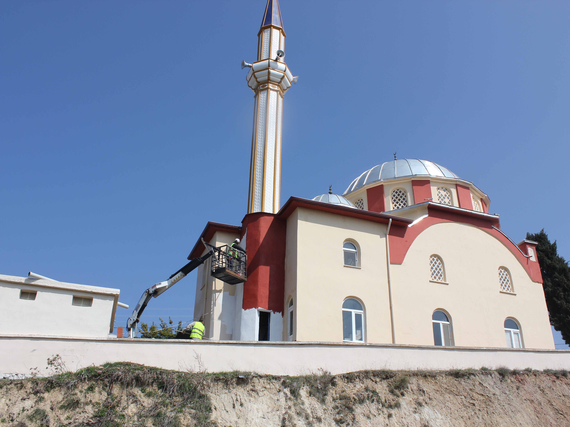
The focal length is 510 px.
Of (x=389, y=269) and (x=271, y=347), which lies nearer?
(x=271, y=347)

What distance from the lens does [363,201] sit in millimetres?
24248

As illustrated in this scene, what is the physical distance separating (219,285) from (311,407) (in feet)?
26.5

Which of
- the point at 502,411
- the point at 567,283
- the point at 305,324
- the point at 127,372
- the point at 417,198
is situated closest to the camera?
the point at 127,372

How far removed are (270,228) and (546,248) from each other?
60.5ft

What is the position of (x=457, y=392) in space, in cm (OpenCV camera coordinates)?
(463, 481, 1357)

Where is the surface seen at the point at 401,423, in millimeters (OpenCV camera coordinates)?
(2819, 5092, 12290)

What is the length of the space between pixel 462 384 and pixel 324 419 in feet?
14.5

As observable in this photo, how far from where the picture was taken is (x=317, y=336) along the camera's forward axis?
52.3 feet

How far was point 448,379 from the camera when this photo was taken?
45.5ft

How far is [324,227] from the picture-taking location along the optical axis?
58.4 ft

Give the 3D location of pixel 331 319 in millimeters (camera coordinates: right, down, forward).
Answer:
(1507, 3446, 16418)

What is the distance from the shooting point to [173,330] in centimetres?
2860

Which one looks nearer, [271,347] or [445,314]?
[271,347]

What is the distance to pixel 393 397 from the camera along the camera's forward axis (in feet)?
42.0

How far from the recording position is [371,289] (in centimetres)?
1749

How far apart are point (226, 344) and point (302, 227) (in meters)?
5.93

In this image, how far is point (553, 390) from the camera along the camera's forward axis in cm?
1516

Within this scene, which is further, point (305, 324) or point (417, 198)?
point (417, 198)

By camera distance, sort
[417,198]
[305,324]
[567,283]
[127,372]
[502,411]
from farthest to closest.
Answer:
[567,283] → [417,198] → [305,324] → [502,411] → [127,372]

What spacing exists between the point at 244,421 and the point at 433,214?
12141 millimetres

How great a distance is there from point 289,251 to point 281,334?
2.85 m

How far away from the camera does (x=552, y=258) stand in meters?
28.5
